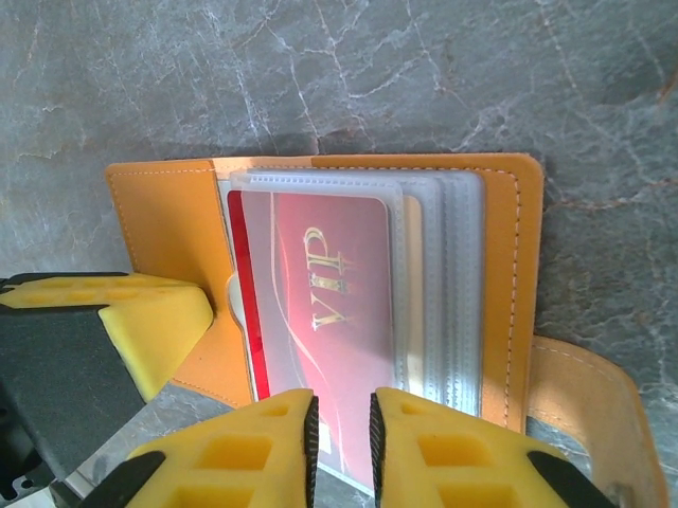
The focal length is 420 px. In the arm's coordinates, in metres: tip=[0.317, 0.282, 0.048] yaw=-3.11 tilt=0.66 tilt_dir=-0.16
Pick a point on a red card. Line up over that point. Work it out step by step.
Red card: pixel (329, 307)
Spot straight below the gripper: (383, 371)
Offset right in the picture: about -0.017 m
Offset up in the picture: about 0.014 m
Picture right, in the arm's axes = (cos(yaw), sin(yaw)) = (cos(-3.11), sin(-3.11)) = (-1.000, -0.032)
Picture up, in the arm's axes = (-sin(yaw), cos(yaw)) = (0.032, -1.000)
Move = offset right * picture right + offset up * picture up = -0.017 * (-1.000, -0.032) + 0.014 * (0.032, -1.000) = (0.017, -0.013) m
New position = tip + move = (0.317, 0.282) + (0.017, -0.013) = (0.334, 0.269) m
Distance to move = sqrt(0.017^2 + (-0.013)^2) = 0.021 m
Lined up already (within 0.02 m)? 0.021 >= 0.02, so no
